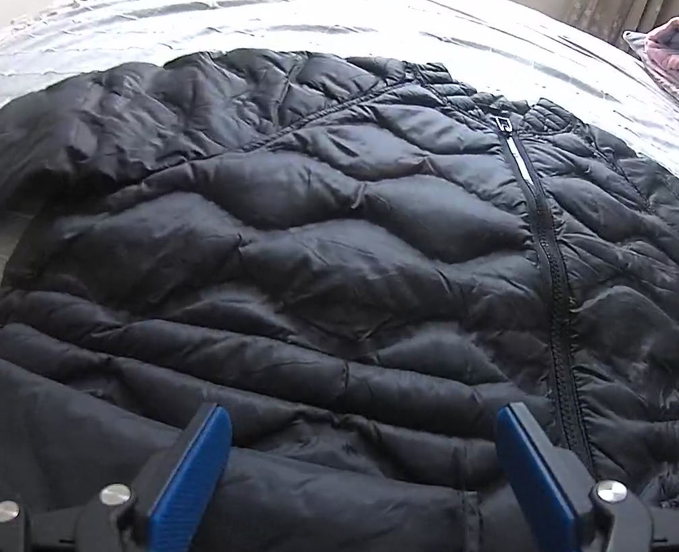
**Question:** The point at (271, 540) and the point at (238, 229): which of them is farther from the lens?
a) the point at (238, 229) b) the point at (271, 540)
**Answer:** a

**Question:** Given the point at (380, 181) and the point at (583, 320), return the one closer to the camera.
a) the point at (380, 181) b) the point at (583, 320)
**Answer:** b

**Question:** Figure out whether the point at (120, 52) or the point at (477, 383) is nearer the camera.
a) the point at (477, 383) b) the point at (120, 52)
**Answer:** a

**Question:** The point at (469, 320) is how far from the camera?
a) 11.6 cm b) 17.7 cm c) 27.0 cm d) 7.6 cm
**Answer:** b

